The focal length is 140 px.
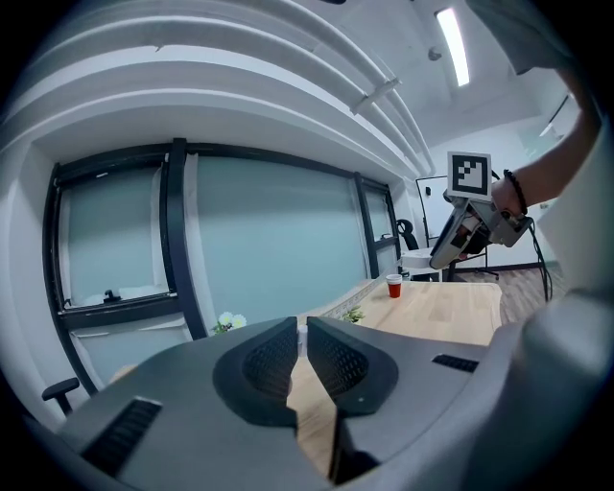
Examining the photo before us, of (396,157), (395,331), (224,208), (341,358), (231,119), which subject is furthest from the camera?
(396,157)

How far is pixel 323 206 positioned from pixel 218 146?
0.927 m

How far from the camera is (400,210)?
6.451 ft

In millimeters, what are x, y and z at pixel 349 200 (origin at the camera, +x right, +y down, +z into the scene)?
(496, -493, 1488)

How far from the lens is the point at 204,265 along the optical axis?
2.297ft

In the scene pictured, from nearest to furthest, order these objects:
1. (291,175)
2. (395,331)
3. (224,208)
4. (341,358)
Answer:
1. (341,358)
2. (395,331)
3. (224,208)
4. (291,175)

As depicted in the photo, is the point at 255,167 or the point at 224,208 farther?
the point at 255,167

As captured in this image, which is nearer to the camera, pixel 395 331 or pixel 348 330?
pixel 348 330

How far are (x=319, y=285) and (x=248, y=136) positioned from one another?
1.161 meters

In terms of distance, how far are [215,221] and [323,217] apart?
842 millimetres

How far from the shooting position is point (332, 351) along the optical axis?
0.078 metres

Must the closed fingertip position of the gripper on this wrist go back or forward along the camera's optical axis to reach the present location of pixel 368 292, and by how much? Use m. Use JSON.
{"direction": "forward", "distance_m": 0.626}

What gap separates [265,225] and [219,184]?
0.389m

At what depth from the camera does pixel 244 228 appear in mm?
845

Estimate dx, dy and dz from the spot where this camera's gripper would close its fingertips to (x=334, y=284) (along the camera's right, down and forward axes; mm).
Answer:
(259, 283, 1121)

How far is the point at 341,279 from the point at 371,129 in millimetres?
1468

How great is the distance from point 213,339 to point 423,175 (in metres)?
3.502

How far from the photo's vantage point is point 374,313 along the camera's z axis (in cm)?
51.8

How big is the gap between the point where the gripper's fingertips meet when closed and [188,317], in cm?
76.8

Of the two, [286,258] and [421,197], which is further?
[421,197]

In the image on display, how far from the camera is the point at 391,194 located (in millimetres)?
2019

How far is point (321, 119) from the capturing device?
2.866 ft

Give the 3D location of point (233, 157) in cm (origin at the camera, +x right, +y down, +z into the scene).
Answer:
(-46.7, -59.0, 81.8)

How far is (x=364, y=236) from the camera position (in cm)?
153.8

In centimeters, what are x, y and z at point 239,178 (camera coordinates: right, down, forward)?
(-41.7, -43.7, 84.0)

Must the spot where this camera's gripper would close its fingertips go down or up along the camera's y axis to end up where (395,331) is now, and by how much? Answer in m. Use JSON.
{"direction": "down", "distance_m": 0.218}

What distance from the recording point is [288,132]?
0.757 m
